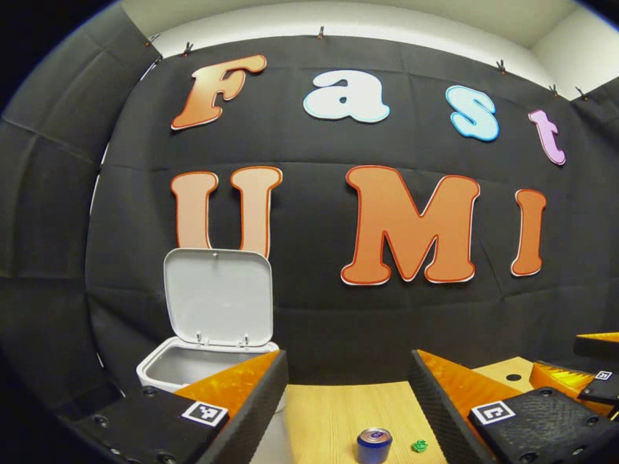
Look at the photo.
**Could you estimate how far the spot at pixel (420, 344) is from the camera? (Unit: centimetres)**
around 60.3 centimetres

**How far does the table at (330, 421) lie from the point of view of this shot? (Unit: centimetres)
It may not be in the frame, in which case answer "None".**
around 47.7 centimetres

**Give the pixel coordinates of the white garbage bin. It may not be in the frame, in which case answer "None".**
(173, 367)

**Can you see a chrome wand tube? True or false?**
false

